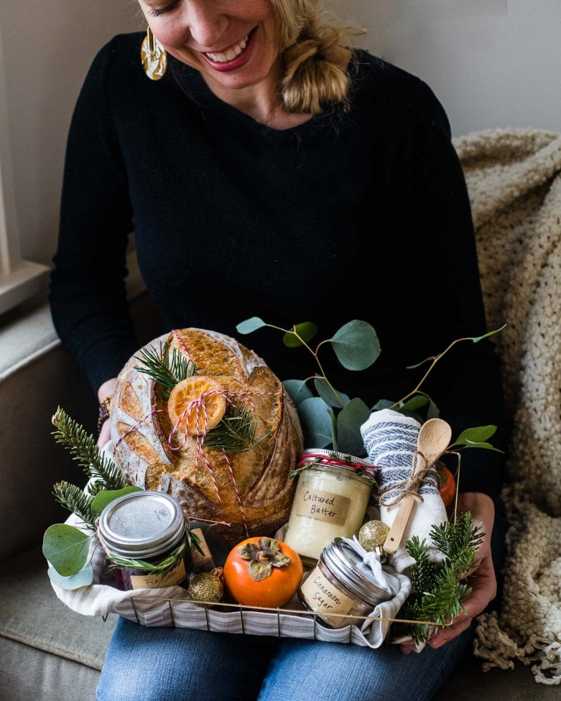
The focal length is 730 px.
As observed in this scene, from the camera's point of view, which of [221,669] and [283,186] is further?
[283,186]

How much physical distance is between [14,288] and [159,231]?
1.08 ft

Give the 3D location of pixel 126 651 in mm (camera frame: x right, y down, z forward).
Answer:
(-192, 376, 913)

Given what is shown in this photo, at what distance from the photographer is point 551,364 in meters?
1.15

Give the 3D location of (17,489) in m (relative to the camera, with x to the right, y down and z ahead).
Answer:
(-0.44, 0.23, 1.23)

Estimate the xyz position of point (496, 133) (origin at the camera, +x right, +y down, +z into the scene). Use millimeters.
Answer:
(383, -385, 1295)

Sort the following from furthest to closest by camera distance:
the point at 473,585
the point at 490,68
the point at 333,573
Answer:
the point at 490,68, the point at 473,585, the point at 333,573

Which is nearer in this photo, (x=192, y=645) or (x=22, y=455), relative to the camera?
(x=192, y=645)

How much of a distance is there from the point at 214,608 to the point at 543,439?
62cm

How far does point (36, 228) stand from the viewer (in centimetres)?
140

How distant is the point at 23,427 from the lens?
122 centimetres

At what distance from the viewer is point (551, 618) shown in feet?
3.33

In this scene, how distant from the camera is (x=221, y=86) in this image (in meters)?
1.13

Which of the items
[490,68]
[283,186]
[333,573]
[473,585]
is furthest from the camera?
[490,68]

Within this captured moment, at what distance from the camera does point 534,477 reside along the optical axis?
3.94 feet

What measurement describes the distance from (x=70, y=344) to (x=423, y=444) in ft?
2.18

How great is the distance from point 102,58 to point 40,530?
32.2 inches

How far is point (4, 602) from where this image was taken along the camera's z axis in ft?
3.69

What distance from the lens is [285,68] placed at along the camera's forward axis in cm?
112

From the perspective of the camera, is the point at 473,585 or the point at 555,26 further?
the point at 555,26

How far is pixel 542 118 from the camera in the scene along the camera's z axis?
1343 millimetres

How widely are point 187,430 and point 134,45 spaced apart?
2.30ft

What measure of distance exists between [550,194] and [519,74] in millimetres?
251
